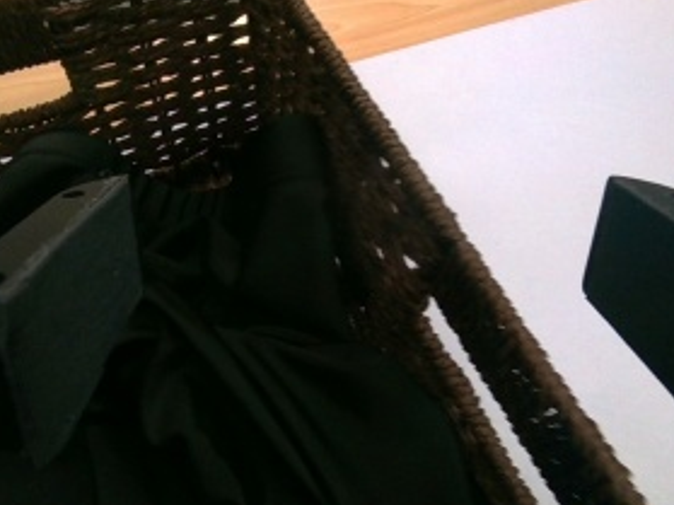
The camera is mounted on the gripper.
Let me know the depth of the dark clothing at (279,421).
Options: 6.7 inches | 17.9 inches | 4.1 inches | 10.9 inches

6.7 inches

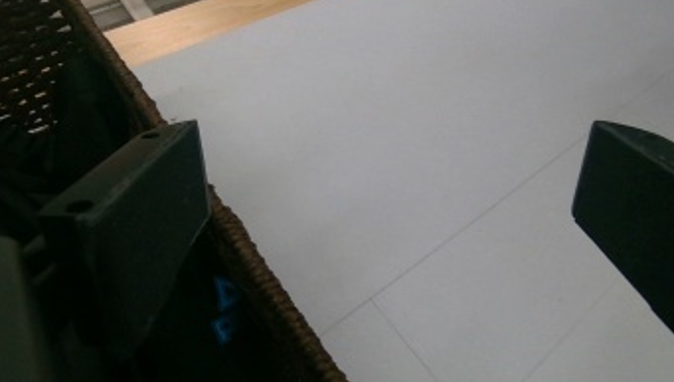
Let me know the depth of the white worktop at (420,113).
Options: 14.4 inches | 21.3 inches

14.4 inches

